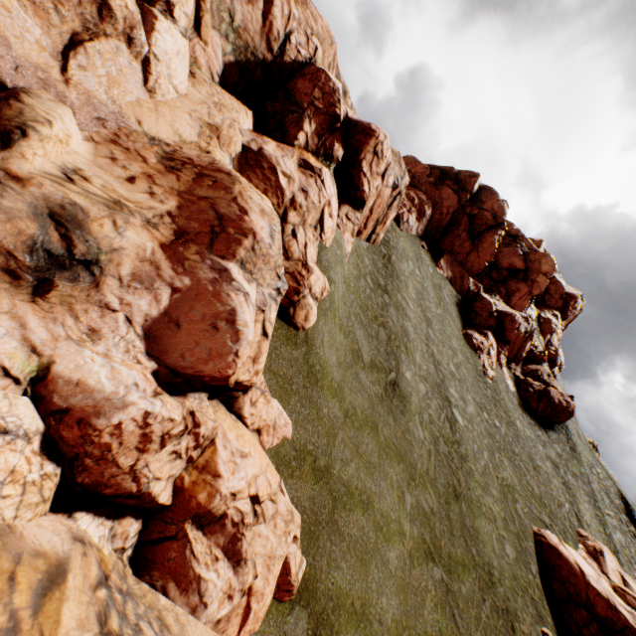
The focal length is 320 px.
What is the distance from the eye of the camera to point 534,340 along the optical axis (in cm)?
4900

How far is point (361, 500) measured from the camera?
13.4 meters

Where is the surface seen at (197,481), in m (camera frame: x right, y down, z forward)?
(-2.85, 3.86, 7.52)

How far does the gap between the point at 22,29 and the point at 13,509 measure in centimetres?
887

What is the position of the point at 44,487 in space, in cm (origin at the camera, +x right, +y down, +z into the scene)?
(-422, 261, 490)

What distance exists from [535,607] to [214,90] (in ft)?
104

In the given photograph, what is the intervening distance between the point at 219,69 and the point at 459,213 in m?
32.9

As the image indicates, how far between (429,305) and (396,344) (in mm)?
11135

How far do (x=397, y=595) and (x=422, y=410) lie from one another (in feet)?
34.2

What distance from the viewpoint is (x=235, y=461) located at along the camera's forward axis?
827 centimetres

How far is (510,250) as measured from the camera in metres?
48.9

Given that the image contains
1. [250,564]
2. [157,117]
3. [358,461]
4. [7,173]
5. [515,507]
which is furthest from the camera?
[515,507]

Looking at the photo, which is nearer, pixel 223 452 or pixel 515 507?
pixel 223 452

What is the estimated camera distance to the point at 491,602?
1692 cm

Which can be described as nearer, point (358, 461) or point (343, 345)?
point (358, 461)

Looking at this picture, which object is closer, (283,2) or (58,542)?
(58,542)

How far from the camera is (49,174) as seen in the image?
596 centimetres

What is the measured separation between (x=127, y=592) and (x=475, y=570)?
741 inches

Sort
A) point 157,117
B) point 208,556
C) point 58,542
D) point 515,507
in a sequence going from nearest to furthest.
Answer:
1. point 58,542
2. point 208,556
3. point 157,117
4. point 515,507

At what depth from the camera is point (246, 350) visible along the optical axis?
7055mm

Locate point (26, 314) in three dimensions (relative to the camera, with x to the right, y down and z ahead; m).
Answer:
(-4.82, -0.06, 5.25)

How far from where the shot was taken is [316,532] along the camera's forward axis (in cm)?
1109

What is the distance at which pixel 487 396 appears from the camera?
3167cm
